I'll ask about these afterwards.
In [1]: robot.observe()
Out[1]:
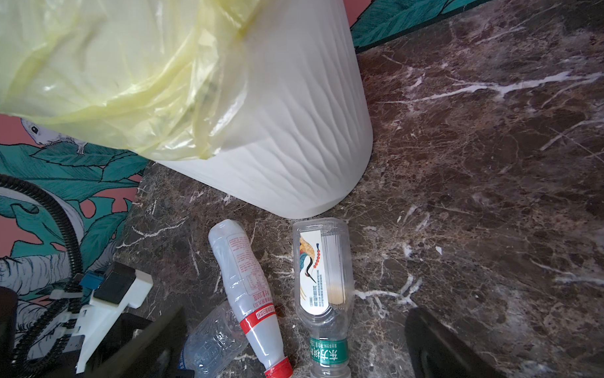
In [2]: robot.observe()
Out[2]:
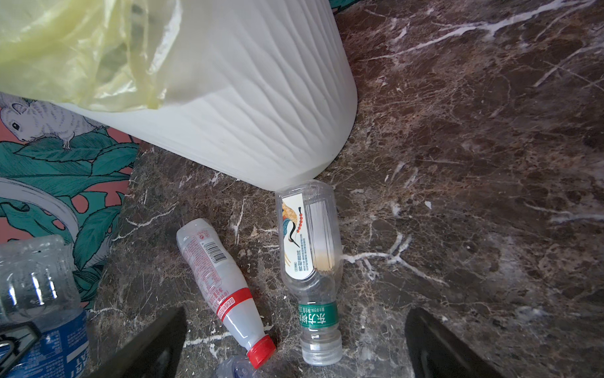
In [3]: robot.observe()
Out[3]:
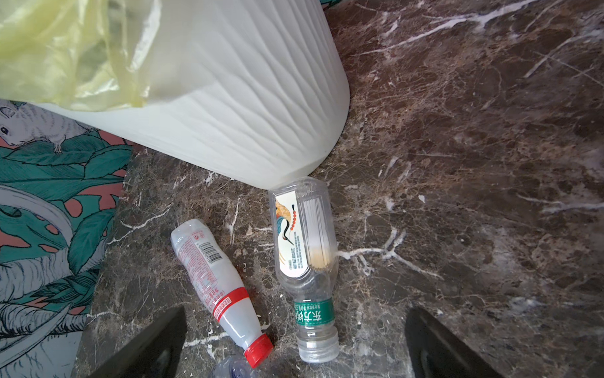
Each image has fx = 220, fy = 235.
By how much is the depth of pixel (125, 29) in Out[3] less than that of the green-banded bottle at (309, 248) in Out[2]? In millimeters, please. 116 mm.
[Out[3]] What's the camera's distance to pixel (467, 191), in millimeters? 212 mm.
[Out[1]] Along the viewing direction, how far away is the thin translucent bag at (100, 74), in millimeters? 102 mm.
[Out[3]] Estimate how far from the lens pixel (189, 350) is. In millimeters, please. 326 mm.
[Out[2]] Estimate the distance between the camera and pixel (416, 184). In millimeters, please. 241 mm.
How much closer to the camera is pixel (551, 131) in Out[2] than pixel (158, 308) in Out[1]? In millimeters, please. 213 mm.
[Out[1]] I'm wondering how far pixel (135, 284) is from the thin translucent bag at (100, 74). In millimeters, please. 212 mm.
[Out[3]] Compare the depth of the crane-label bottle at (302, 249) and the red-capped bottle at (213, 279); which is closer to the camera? The crane-label bottle.
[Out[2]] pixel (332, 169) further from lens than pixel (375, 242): Yes.
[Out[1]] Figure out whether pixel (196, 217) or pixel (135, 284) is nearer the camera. Pixel (135, 284).
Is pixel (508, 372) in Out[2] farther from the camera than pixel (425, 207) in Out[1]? No.
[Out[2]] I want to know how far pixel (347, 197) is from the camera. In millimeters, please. 276 mm.
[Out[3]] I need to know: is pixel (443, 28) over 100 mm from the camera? Yes.
